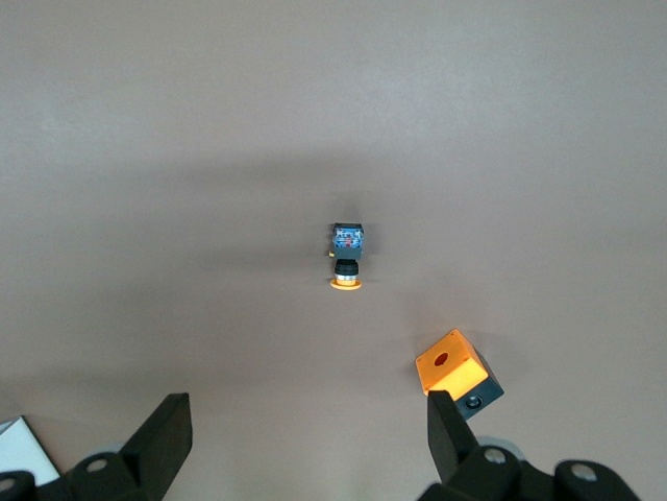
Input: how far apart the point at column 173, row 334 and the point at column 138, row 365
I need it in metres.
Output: Approx. 0.077 metres.
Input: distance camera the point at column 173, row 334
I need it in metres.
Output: Approx. 0.553 metres.
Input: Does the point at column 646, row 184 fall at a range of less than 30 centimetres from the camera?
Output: No.
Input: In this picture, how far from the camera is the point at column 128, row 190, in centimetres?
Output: Approx. 49.7 centimetres.
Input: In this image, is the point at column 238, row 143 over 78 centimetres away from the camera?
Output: No.
